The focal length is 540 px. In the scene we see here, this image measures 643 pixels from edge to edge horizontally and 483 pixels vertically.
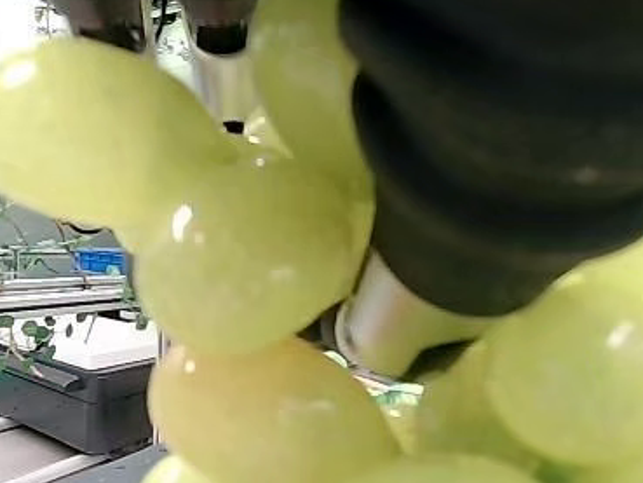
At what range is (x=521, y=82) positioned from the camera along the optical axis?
0.173 ft

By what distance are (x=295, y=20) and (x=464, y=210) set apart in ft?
0.113

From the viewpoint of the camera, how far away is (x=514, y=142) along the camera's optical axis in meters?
0.054

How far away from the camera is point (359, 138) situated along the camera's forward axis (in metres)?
0.068

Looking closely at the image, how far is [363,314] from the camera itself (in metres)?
0.077

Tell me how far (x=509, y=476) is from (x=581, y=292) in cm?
2.8

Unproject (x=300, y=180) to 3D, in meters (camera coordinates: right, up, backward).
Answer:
(-0.003, 0.008, -0.078)

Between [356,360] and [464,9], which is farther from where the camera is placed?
[356,360]

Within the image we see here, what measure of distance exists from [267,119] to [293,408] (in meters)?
0.045

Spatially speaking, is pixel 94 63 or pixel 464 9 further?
pixel 94 63

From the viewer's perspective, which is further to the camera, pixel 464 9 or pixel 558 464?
pixel 558 464

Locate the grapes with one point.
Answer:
(384, 455)

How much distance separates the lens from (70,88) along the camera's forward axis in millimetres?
74

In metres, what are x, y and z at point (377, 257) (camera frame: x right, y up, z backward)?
(0.007, -0.002, -0.073)

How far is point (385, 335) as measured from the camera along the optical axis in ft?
0.250

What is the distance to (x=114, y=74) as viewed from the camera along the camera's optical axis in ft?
0.252

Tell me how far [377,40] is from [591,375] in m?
0.052

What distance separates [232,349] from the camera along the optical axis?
7.6 cm
